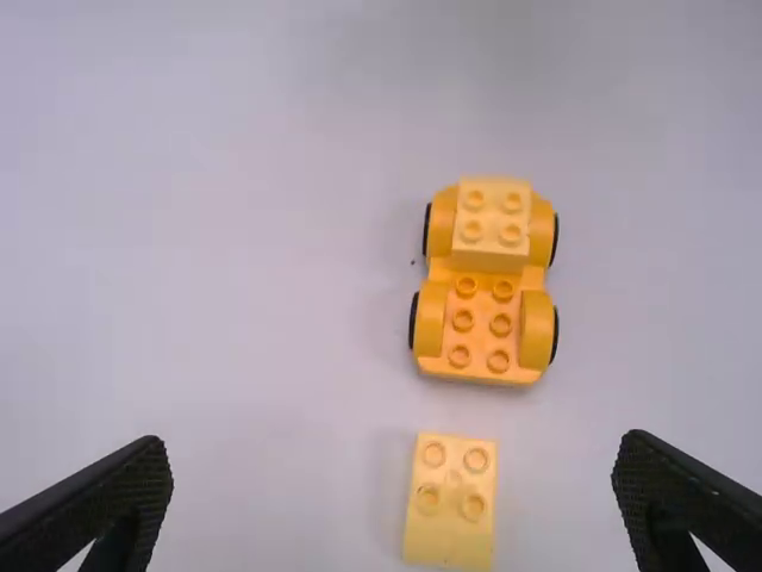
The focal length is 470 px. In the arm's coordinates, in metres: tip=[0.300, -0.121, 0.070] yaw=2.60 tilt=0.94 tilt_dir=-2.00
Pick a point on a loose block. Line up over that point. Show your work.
Loose block: pixel (451, 514)
Spot straight below the gripper: (428, 491)
Error right in the image ≈ 0.008 m
Error up in the image ≈ -0.008 m
Image right, in the arm's axes = (cos(yaw), sin(yaw)) = (cos(2.60), sin(2.60)) = (-0.857, 0.516)
Image up, in the arm's axes = (-sin(yaw), cos(yaw)) = (-0.516, -0.857)
Move = error right * image right + error up * image up = 0.008 * (-0.857, 0.516) + (-0.008) * (-0.516, -0.857) = (-0.003, 0.011) m
Goal = tip + move = (0.300, -0.121) + (-0.003, 0.011) = (0.297, -0.110) m
Length of the move = sqrt((-0.003)^2 + 0.011^2) = 0.011 m
Lined up to begin with (within 0.02 m)? 0.011 < 0.02, so yes
